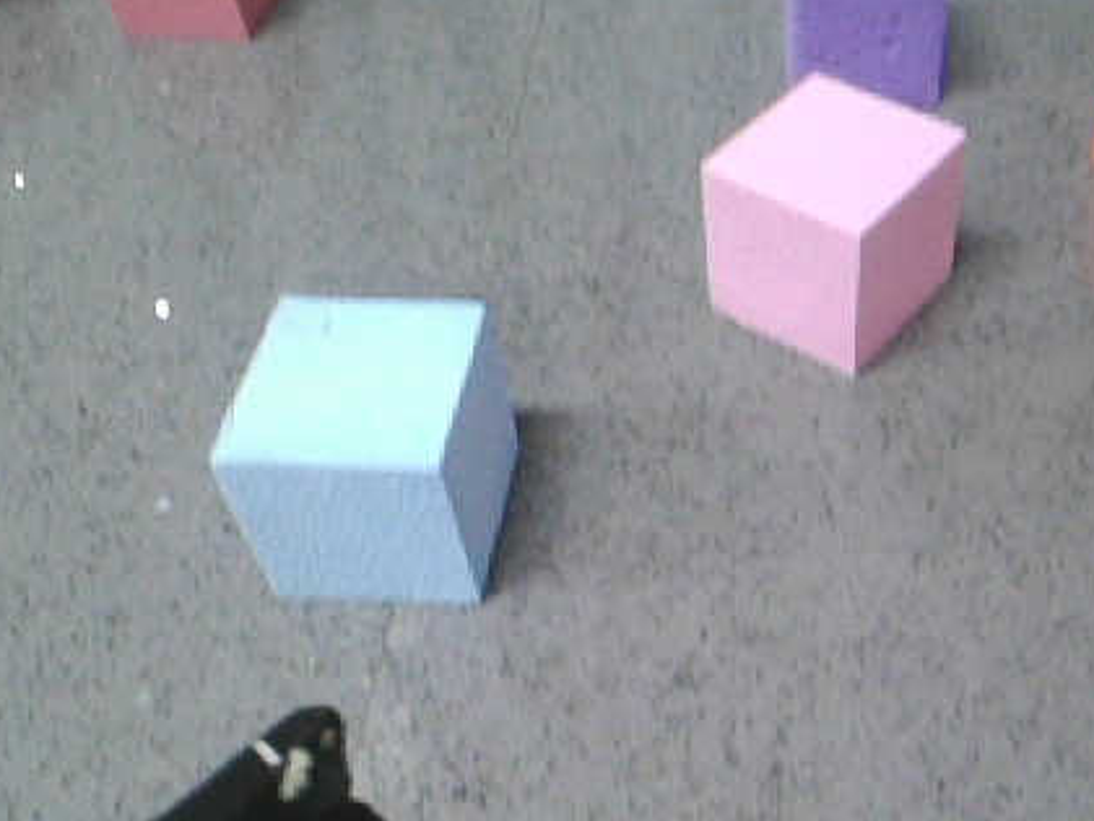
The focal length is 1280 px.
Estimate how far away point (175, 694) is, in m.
0.347
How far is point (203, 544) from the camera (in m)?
0.383
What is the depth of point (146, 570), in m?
0.376
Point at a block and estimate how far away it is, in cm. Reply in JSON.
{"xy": [362, 458], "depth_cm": 32.3}
